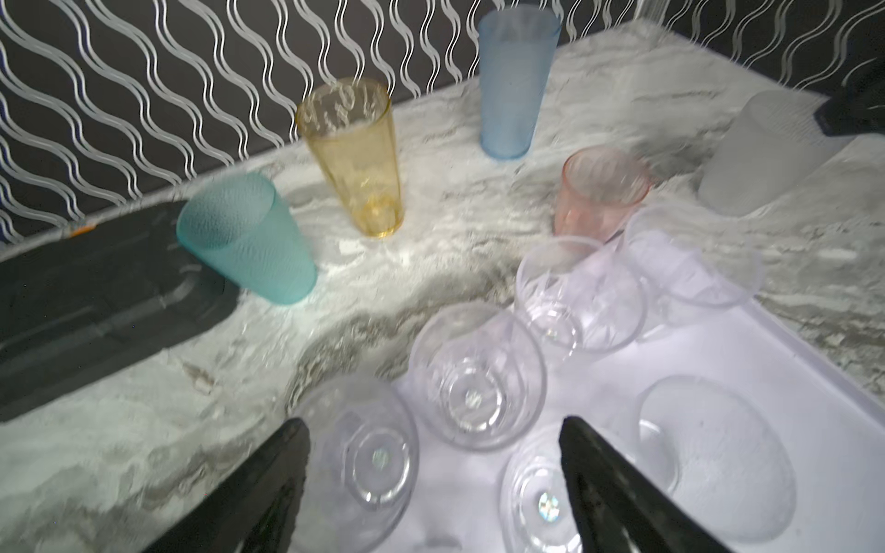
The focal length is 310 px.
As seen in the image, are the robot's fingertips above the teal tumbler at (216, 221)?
no

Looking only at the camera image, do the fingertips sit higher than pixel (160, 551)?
yes

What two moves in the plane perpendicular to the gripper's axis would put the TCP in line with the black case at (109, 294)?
left: 0.289 metres / down: 0.061 metres

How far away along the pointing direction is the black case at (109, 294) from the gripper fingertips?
0.169 metres

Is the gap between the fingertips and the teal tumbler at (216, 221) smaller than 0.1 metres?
no

